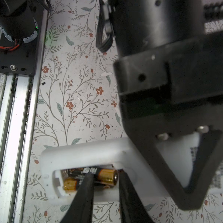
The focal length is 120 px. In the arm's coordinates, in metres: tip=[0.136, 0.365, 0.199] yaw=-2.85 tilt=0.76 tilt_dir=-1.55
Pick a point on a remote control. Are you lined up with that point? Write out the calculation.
Remote control: at (93, 152)
Where the gripper would land if it went straight down: (105, 179)
Gap right in the image: about -0.009 m
Gap up in the image: about 0.018 m
Image right, in the arm's axes = (cos(yaw), sin(yaw)) = (cos(-2.85), sin(-2.85)) = (-0.958, -0.287)
Image up, in the arm's axes = (-sin(yaw), cos(yaw)) = (0.287, -0.958)
Move = gap right * image right + gap up * image up = -0.009 * (-0.958, -0.287) + 0.018 * (0.287, -0.958) = (0.014, -0.015) m
Goal = tip + move = (0.136, 0.365) + (0.014, -0.015) = (0.150, 0.350) m
Length of the move = sqrt(0.014^2 + (-0.015)^2) = 0.021 m
Lined up (within 0.02 m)? 0.021 >= 0.02, so no
